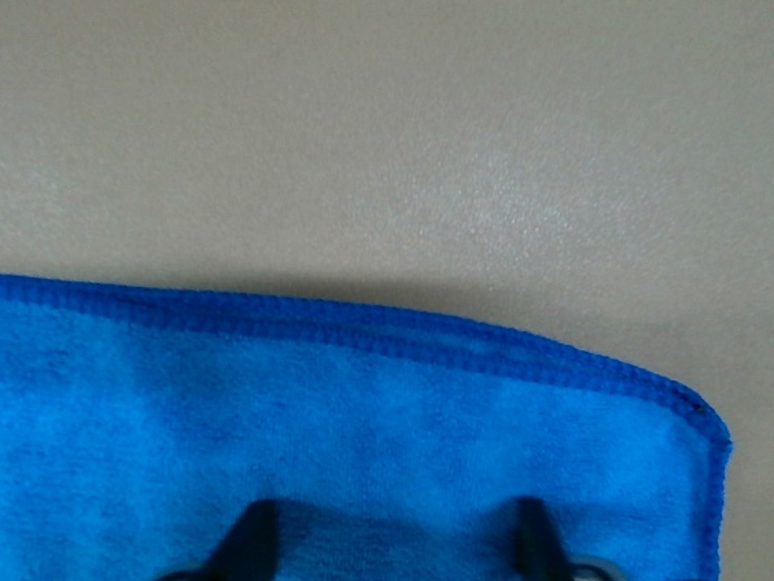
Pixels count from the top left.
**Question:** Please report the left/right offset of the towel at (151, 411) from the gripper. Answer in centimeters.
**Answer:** left 6.4 centimeters

